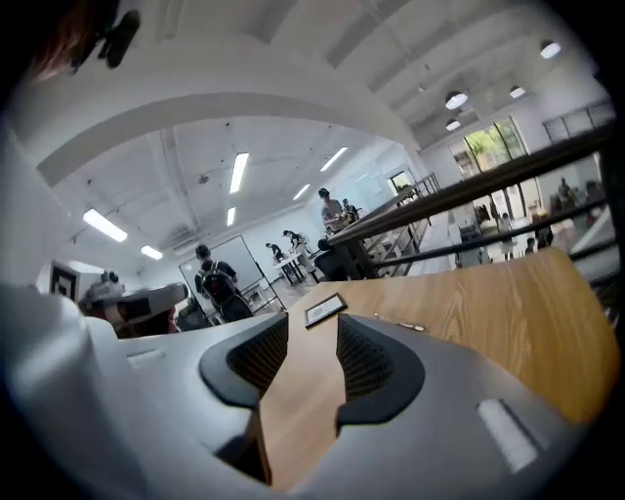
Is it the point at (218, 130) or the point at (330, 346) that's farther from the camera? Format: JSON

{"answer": "point at (218, 130)"}

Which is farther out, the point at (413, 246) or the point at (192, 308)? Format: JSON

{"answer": "point at (192, 308)"}

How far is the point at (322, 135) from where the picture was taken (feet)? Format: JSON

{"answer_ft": 13.6}

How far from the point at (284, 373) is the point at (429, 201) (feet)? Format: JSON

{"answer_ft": 2.6}

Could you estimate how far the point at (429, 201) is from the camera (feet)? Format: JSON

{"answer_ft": 1.5}

